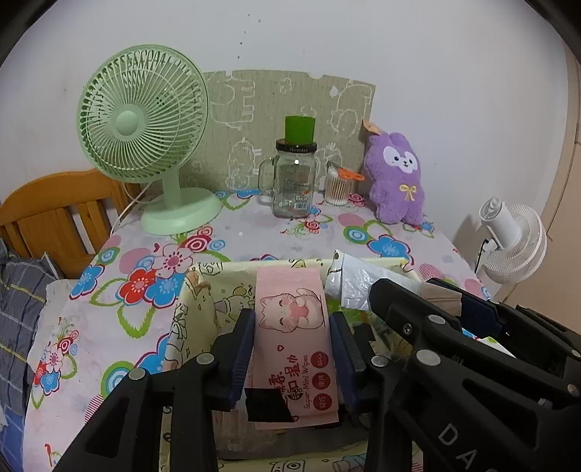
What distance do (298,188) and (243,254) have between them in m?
0.149

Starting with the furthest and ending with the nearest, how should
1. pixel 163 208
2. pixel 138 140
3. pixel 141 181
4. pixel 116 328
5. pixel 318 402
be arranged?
pixel 163 208 > pixel 141 181 > pixel 138 140 > pixel 116 328 > pixel 318 402

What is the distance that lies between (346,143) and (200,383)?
539mm

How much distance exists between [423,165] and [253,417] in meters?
0.659

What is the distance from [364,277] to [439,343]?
7.2cm

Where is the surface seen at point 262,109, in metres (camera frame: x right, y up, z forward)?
(-0.060, 0.272, 0.444)

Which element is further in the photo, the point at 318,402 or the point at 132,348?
the point at 132,348

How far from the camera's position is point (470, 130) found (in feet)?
1.568

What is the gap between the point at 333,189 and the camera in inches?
18.98

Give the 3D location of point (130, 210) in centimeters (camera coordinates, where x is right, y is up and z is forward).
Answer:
(-38.7, 7.1, 46.6)

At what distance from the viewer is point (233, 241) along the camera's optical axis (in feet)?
1.205

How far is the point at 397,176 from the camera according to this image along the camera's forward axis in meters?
0.429

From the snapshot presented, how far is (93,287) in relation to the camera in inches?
9.97

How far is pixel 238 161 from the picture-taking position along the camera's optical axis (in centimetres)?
50.5

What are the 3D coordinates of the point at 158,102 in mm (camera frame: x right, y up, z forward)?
(-164, 172, 223)

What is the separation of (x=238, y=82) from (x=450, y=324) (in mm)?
518

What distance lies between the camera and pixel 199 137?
29.3cm

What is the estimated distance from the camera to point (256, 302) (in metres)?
0.122

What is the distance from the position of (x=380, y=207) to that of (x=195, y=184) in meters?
0.423

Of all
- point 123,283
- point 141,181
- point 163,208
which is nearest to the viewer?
point 123,283

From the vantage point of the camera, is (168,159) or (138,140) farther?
(168,159)

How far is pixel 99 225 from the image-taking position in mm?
495

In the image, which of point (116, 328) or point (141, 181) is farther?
point (141, 181)
